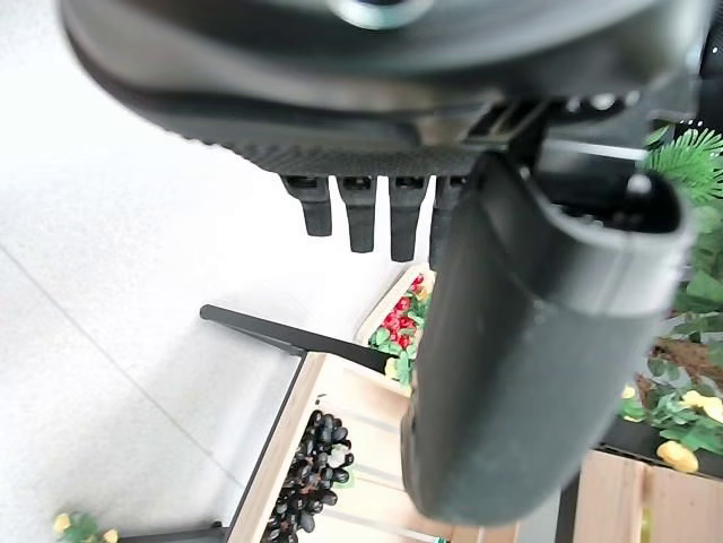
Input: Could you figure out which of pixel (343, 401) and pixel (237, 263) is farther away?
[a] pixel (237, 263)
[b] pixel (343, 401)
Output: a
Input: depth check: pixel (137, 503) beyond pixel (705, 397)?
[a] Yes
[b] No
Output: a
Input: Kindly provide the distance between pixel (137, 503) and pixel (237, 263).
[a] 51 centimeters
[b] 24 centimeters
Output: a
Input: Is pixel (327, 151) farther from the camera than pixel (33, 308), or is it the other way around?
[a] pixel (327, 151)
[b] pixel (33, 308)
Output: b
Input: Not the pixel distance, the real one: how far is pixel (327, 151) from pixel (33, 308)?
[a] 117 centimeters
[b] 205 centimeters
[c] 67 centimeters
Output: c
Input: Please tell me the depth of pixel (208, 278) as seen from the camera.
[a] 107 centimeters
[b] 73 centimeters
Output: b
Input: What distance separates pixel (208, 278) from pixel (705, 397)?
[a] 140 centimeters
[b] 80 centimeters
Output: b
